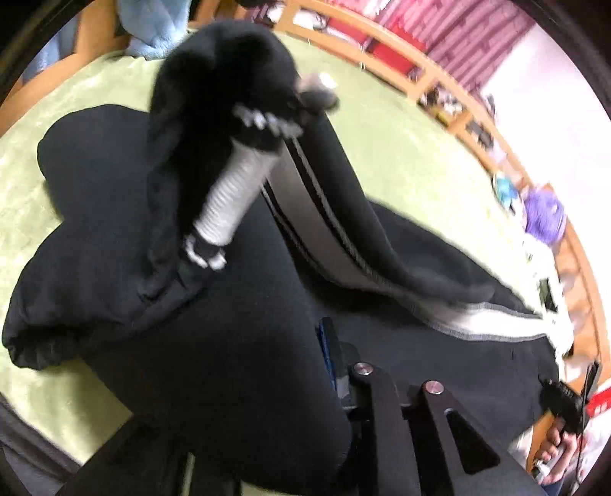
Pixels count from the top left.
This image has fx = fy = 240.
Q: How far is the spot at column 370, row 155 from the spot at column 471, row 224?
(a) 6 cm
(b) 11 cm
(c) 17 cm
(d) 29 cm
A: d
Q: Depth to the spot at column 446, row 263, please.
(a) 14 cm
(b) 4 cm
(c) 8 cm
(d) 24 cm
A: d
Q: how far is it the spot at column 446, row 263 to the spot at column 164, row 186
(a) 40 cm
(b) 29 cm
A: b
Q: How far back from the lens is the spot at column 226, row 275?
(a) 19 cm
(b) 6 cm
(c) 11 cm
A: c
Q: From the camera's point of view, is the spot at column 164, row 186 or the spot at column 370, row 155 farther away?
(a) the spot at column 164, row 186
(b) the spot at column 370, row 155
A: b
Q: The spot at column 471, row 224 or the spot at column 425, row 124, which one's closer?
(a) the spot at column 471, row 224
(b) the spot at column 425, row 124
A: a
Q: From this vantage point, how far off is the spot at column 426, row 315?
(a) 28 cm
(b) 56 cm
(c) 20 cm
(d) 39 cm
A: c
